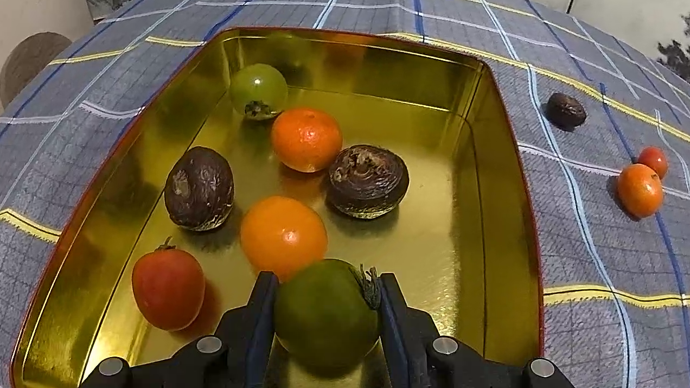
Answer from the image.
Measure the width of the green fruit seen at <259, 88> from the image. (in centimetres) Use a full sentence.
In reality, the green fruit seen at <259, 88> is 3.5 centimetres wide.
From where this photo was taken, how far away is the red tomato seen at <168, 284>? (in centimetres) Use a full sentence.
Looking through the camera, the red tomato seen at <168, 284> is about 11.6 centimetres away.
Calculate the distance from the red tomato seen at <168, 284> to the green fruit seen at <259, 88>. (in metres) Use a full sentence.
Taking depth into account, the red tomato seen at <168, 284> and the green fruit seen at <259, 88> are 0.122 metres apart.
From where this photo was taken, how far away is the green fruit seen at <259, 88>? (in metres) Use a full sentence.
The camera is separated from the green fruit seen at <259, 88> by 0.186 metres.
